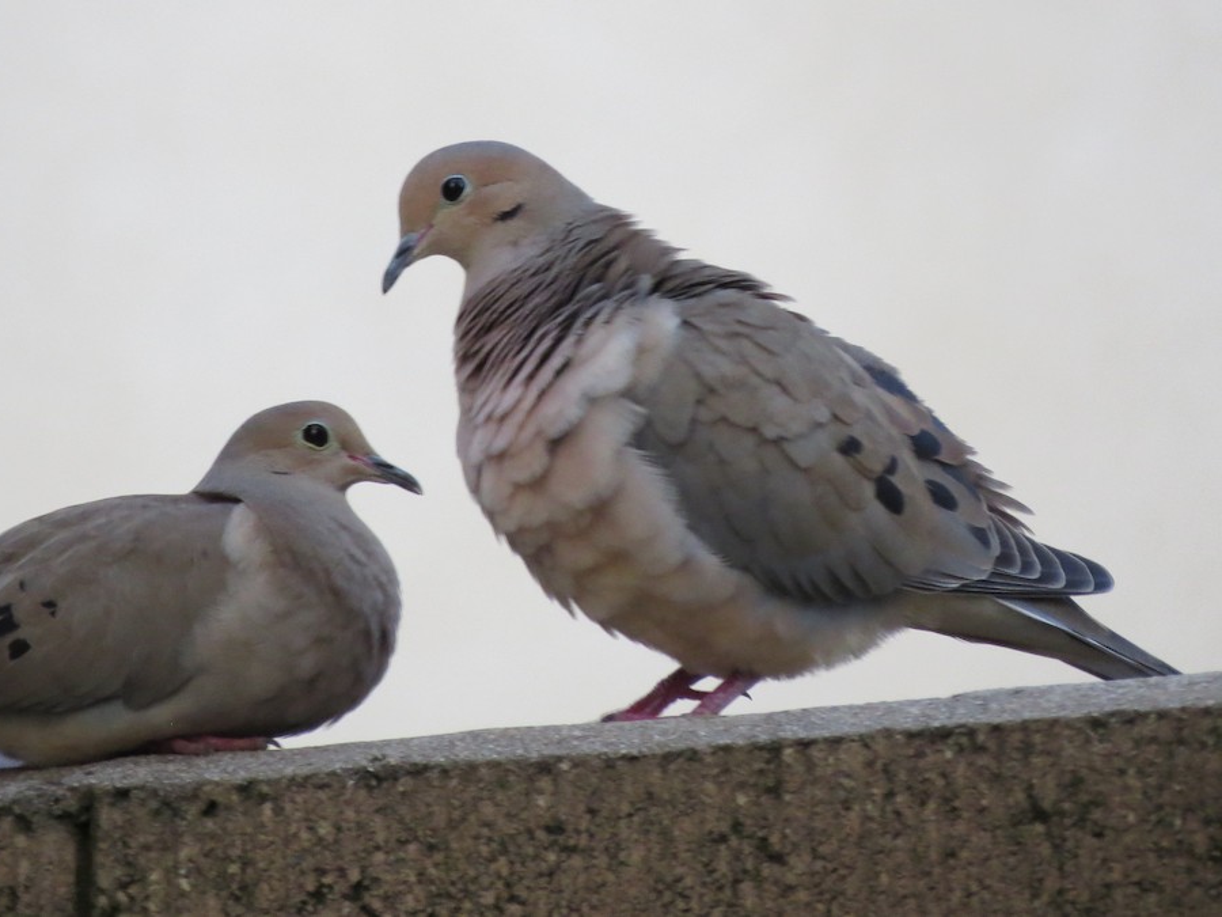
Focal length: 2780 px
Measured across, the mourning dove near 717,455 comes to 11.2 centimetres.
